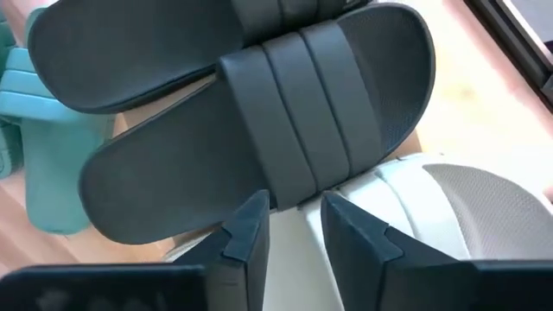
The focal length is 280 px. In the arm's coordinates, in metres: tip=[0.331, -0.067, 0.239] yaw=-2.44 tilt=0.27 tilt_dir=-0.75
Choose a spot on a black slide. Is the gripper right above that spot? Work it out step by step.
Black slide: pixel (309, 107)
Going straight down, the gripper lands at: (295, 176)
Gap right in the image ~ 0.008 m
Gap up in the image ~ 0.042 m
Image right, in the arm's axes = (cos(yaw), sin(yaw)) = (cos(-2.44), sin(-2.44)) = (-0.764, -0.645)
Image up, in the arm's axes = (-sin(yaw), cos(yaw)) = (0.645, -0.764)
Move = gap right * image right + gap up * image up = 0.008 * (-0.764, -0.645) + 0.042 * (0.645, -0.764) = (0.021, -0.037) m
Goal = tip + move = (0.331, -0.067) + (0.021, -0.037) = (0.352, -0.104) m
Length of the move = sqrt(0.021**2 + (-0.037)**2) = 0.043 m
Lined up (within 0.02 m)? 0.043 >= 0.02, so no
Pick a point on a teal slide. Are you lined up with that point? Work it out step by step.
Teal slide: pixel (64, 133)
Going straight down, the gripper lands at: (295, 176)
Gap right in the image ~ -0.256 m
Gap up in the image ~ 0.025 m
Image right, in the arm's axes = (cos(yaw), sin(yaw)) = (cos(-2.44), sin(-2.44)) = (-0.764, -0.645)
Image up, in the arm's axes = (-sin(yaw), cos(yaw)) = (0.645, -0.764)
Move = gap right * image right + gap up * image up = -0.256 * (-0.764, -0.645) + 0.025 * (0.645, -0.764) = (0.212, 0.146) m
Goal = tip + move = (0.331, -0.067) + (0.212, 0.146) = (0.543, 0.079) m
Length of the move = sqrt(0.212**2 + 0.146**2) = 0.257 m
Lined up (within 0.02 m)? 0.257 >= 0.02, so no
